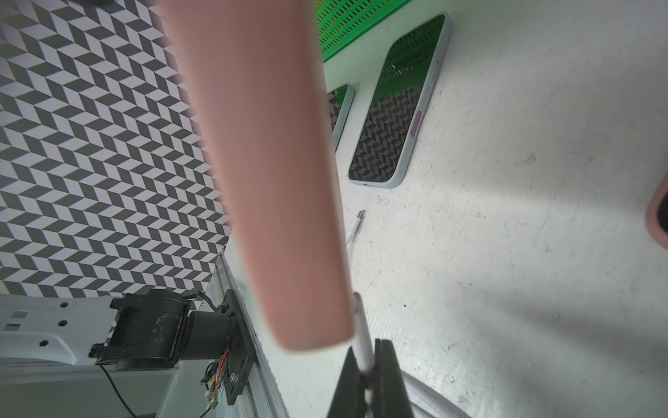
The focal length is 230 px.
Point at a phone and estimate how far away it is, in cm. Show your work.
Position in the image: (404, 87)
Edge pixels: (372, 186), (426, 22)
Apparent span = sqrt((426 - 372)^2 + (186 - 22)^2) = 173 px
Actual span: about 15.0 cm
Depth = focal length * actual span / apparent span = 230 * 15.0 / 173 = 19.9 cm
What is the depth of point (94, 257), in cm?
49.1
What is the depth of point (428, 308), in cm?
15.0
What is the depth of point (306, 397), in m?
0.207
